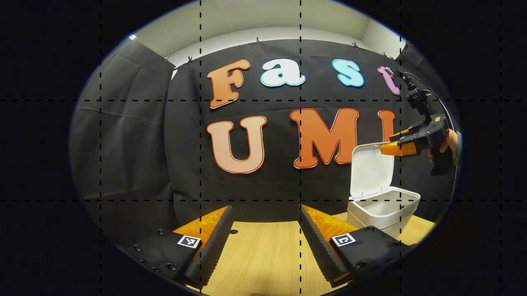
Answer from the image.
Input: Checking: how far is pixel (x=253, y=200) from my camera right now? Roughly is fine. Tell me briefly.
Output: 63 cm.
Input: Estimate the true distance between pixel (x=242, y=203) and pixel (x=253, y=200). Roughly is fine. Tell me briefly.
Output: Best guess: 7 cm.
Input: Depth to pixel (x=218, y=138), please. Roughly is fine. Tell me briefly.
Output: Around 63 cm.
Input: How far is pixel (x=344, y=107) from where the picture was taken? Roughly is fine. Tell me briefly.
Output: Roughly 52 cm.
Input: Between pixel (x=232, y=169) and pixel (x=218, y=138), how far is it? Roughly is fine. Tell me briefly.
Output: Around 19 cm, point to point.
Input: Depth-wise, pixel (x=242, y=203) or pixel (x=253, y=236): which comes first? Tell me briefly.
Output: That's pixel (x=253, y=236).
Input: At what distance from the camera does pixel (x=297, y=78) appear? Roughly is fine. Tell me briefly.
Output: Roughly 55 cm from the viewpoint.
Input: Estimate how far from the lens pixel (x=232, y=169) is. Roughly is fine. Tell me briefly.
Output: Approximately 63 cm.
